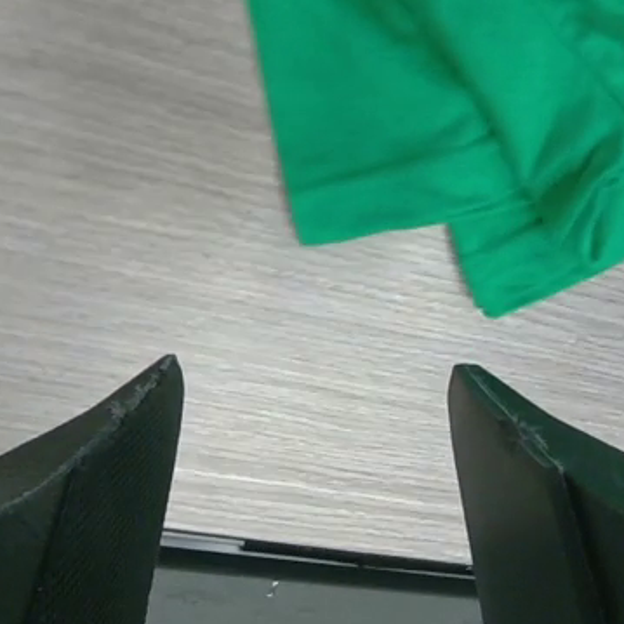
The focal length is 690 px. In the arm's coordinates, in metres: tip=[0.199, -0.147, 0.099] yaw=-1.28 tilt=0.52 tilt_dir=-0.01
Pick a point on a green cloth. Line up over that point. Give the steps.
Green cloth: at (570, 70)
Going straight down, the gripper lands at: (277, 253)
Error right in the picture ~ 0.087 m
Error up in the picture ~ 0.060 m
Picture right, in the arm's axes = (cos(yaw), sin(yaw)) = (cos(-1.28), sin(-1.28)) = (0.287, -0.958)
Picture up, in the arm's axes = (-sin(yaw), cos(yaw)) = (0.958, 0.287)
Move = error right * picture right + error up * picture up = 0.087 * (0.287, -0.958) + 0.060 * (0.958, 0.287) = (0.082, -0.066) m
Goal = tip + move = (0.199, -0.147) + (0.082, -0.066) = (0.281, -0.213) m
Distance to move = sqrt(0.082**2 + (-0.066)**2) = 0.105 m
Lined up to begin with (within 0.02 m)? 0.105 >= 0.02, so no
